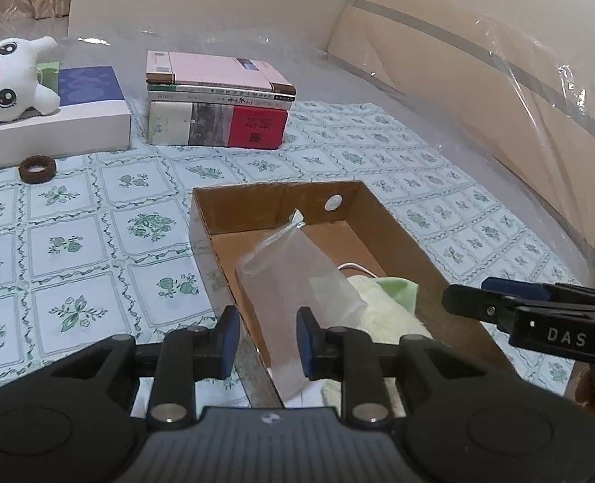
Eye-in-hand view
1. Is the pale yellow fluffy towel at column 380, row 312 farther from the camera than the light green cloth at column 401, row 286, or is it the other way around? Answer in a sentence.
My answer is the light green cloth.
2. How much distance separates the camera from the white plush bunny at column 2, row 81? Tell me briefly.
Around 27.6 cm.
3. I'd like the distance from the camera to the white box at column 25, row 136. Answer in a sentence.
I'd estimate 32.9 cm.
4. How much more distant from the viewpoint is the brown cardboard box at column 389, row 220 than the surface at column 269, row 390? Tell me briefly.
About 18.5 cm.
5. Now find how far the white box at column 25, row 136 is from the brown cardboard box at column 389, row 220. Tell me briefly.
Close to 47.4 cm.
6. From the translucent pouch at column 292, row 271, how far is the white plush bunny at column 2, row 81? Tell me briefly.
Around 42.5 cm, point to point.
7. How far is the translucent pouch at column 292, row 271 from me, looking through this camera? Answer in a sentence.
The camera is 28.8 cm from the translucent pouch at column 292, row 271.
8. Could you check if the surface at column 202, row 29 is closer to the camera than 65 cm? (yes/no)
No.
